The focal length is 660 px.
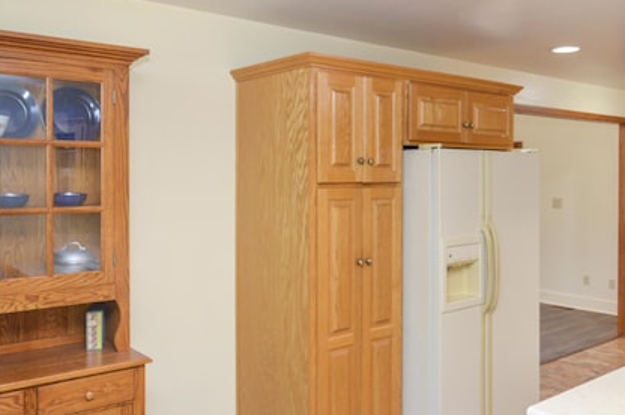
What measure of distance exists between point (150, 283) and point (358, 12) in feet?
5.39

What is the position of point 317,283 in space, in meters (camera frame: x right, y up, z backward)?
(0.02, -0.34, -2.95)

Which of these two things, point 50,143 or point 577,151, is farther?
point 577,151

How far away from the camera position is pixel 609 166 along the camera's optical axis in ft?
23.6

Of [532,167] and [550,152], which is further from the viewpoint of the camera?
[550,152]

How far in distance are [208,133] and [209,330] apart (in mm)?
987

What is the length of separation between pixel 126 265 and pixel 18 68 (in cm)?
85

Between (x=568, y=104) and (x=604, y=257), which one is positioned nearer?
(x=568, y=104)

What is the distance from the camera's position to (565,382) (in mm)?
4924

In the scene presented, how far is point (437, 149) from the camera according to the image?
3186mm

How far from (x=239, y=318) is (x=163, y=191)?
0.76m

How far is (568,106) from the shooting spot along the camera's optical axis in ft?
17.8

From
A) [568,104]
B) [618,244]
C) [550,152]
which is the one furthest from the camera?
[550,152]

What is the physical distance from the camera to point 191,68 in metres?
3.22

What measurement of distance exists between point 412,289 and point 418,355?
1.09 ft

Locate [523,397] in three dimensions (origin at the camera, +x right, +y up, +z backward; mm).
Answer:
(1191, -1072, -3653)

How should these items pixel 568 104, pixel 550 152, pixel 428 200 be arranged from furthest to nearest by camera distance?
1. pixel 550 152
2. pixel 568 104
3. pixel 428 200

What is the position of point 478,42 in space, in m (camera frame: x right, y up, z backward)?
(0.99, 0.98, -3.94)

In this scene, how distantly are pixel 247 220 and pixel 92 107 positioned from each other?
986 millimetres

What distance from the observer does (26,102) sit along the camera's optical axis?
250 cm

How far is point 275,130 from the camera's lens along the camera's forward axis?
3105mm

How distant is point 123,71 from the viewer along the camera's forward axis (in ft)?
8.78

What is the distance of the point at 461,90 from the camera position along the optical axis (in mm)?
3559
